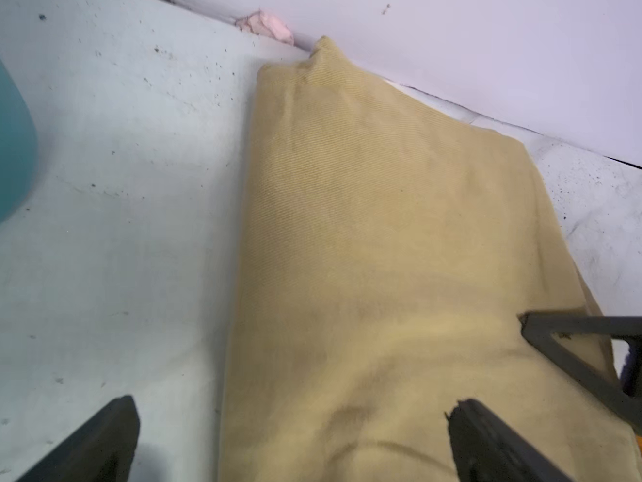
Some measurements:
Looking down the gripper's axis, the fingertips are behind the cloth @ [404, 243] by 4.3 inches.
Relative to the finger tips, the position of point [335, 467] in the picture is lower.
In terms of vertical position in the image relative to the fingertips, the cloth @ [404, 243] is further up.
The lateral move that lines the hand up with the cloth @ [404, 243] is 2.4 inches right.
